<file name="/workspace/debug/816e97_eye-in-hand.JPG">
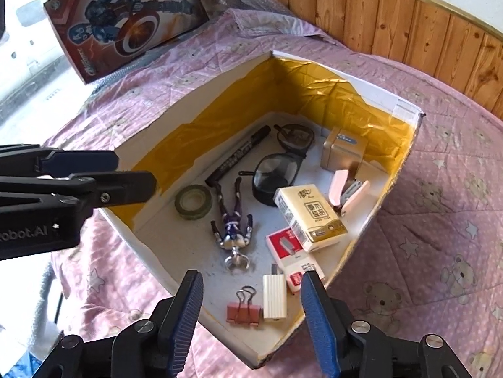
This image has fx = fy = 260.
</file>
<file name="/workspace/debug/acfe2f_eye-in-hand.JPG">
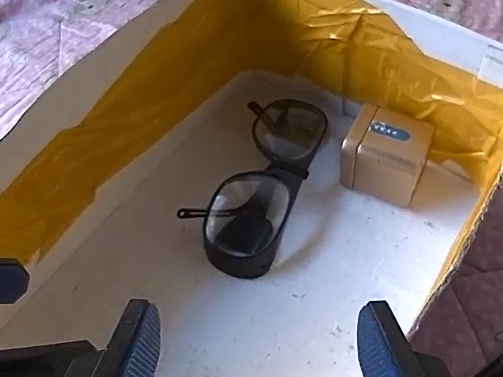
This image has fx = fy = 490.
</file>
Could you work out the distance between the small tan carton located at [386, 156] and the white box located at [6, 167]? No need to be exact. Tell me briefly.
Straight line: 0.23 meters.
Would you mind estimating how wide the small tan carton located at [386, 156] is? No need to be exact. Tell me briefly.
Approximately 0.05 meters.
